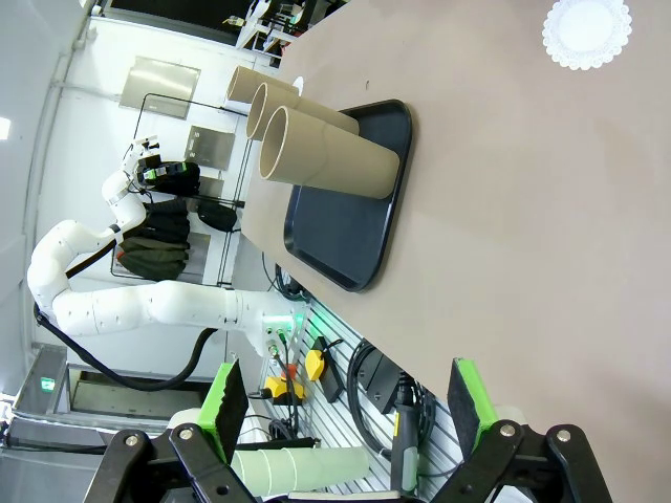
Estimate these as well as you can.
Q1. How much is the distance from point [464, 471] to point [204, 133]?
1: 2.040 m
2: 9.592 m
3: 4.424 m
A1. 3

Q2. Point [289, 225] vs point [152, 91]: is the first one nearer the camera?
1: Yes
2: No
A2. 1

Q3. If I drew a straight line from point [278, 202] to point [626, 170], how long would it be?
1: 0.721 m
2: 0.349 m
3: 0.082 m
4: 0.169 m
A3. 1

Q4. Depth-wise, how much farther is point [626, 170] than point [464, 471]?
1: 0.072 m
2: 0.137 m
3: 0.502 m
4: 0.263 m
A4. 2

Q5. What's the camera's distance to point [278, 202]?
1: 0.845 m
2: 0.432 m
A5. 1

